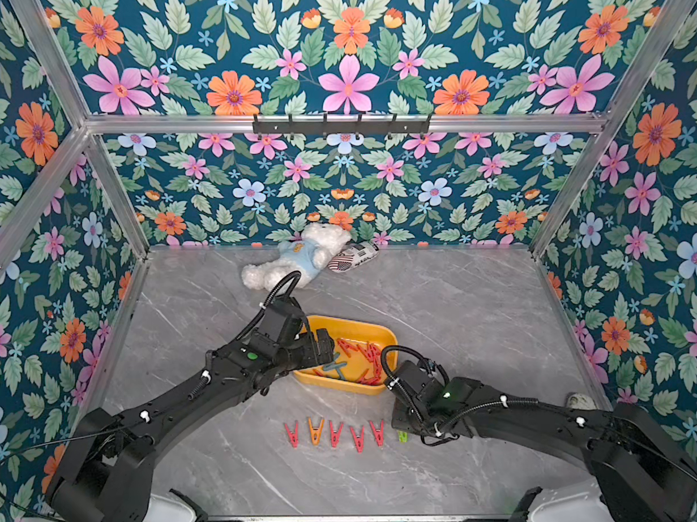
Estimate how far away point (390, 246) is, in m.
1.261
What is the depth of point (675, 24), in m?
0.778
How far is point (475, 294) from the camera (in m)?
1.122
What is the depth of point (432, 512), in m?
0.789
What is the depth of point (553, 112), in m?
0.945
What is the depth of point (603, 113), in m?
0.932
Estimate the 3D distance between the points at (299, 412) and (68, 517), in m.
0.531
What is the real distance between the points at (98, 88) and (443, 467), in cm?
108.1
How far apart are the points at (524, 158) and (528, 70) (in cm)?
22.1
